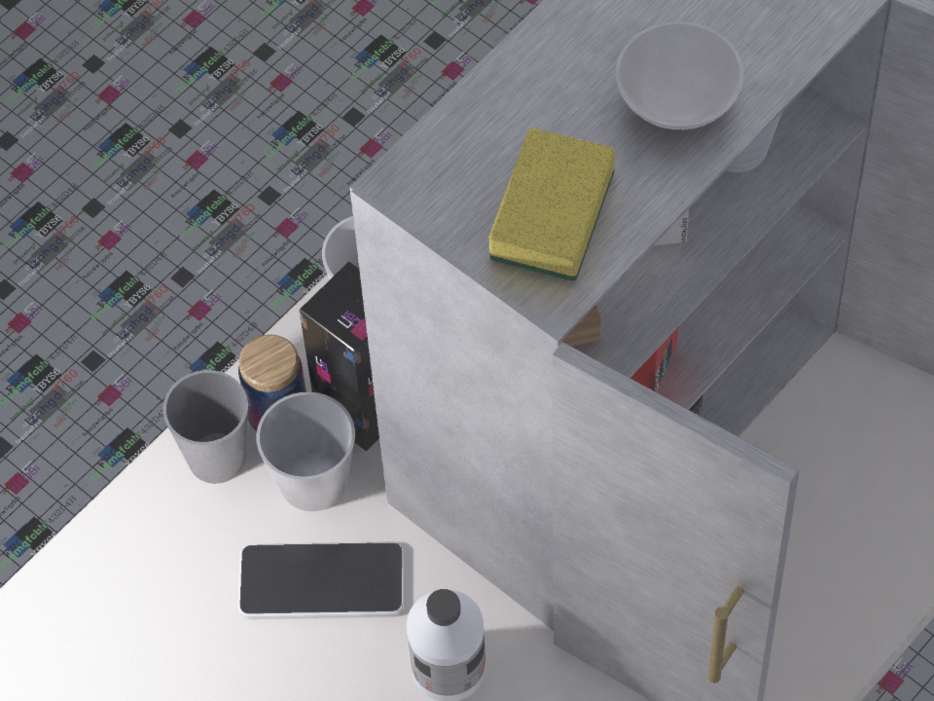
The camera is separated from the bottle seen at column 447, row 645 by two hundred fifty-one centimetres.
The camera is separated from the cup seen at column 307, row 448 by two hundred seventy-two centimetres.
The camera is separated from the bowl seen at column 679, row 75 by two hundred twenty-seven centimetres.
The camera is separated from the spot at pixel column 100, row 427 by three hundred seventy-eight centimetres.
